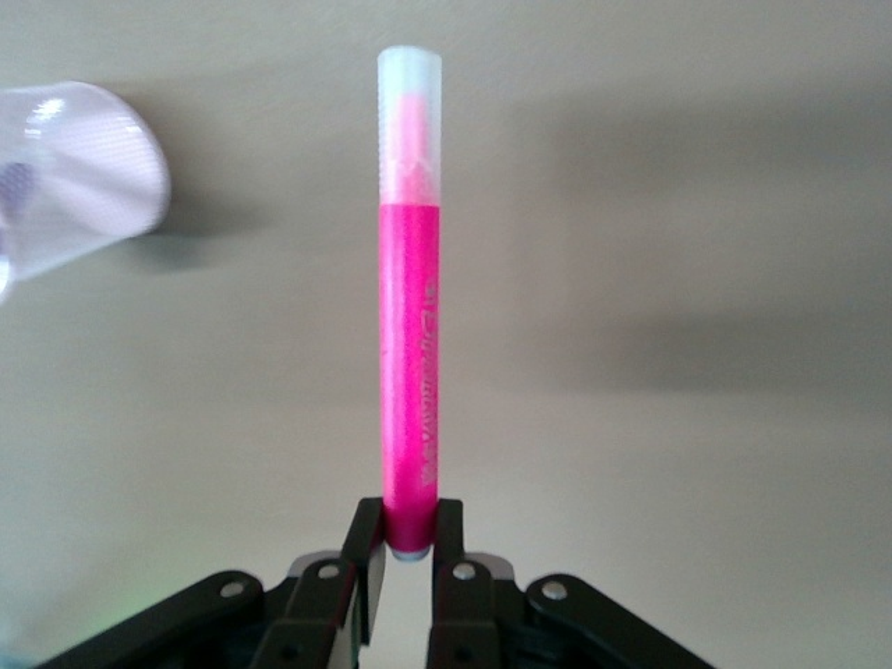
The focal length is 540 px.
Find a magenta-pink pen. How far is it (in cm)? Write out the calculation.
Pixel: (410, 75)
Edges: (409, 48), (409, 559)
Span in pixels = 559 - 48 = 511 px
True span ~ 12.5 cm
Distance = focal length * true span / span in pixels = 540 * 12.5 / 511 = 13.2 cm
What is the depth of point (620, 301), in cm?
25.9
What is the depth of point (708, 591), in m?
0.332
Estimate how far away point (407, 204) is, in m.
0.122
